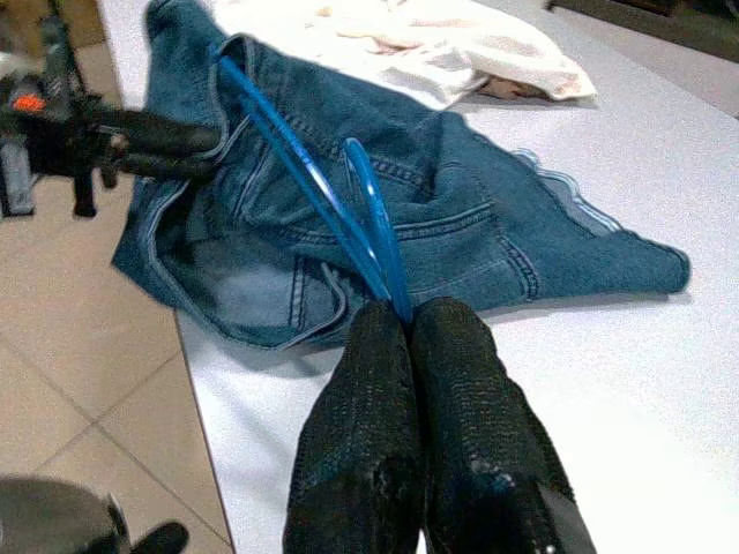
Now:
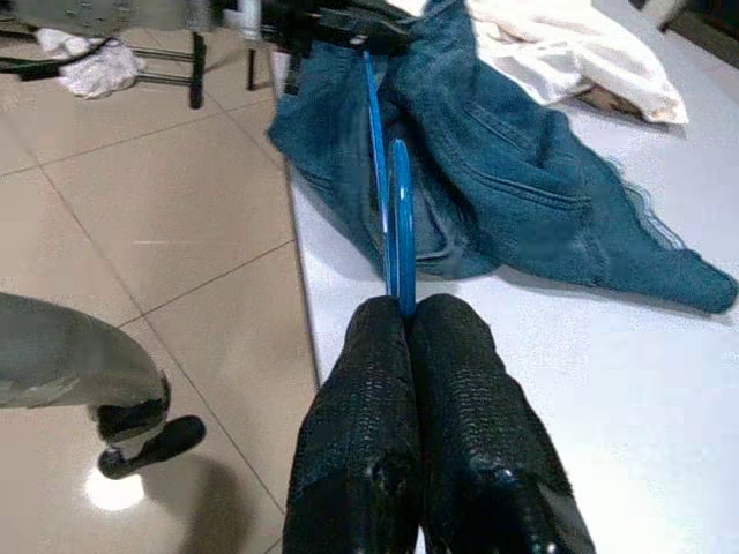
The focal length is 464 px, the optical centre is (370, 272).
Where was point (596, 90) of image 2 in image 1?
[494, 81]
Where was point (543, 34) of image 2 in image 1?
[422, 37]
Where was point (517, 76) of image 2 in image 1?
[407, 86]
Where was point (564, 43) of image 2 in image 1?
[445, 41]
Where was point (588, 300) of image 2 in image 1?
[530, 317]
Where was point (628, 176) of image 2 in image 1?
[546, 162]
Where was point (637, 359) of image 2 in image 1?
[599, 373]
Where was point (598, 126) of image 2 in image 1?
[506, 117]
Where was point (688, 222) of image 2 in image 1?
[620, 196]
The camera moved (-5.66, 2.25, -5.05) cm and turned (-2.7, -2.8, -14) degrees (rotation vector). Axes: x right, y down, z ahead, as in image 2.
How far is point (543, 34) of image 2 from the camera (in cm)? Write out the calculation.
Match in image 1: (422, 37)
Lens distortion: small
Without the rotation = (422, 37) rotated by (2.7, 2.8, 14) degrees = (507, 30)
Disparity in x = 507 − 543 = -36 px
Pixels from centre = 507 − 370 = 137 px
Depth = (focal length × move right − pixels from centre × move ahead) / disparity = (464 × (-5.66) − 137 × (-5.05)) / (-36) = (-2626.24 − (-691.85)) / (-36) = -1934.39 / (-36) = 53.7 cm
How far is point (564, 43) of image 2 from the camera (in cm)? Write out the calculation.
Match in image 1: (445, 41)
Lens distortion: small
Without the rotation = (445, 41) rotated by (2.7, 2.8, 14) degrees = (529, 39)
Disparity in x = 529 − 564 = -35 px
Pixels from centre = 529 − 370 = 159 px
Depth = (focal length × move right − pixels from centre × move ahead) / disparity = (464 × (-5.66) − 159 × (-5.05)) / (-35) = (-2626.24 − (-802.95)) / (-35) = -1823.29 / (-35) = 52.1 cm
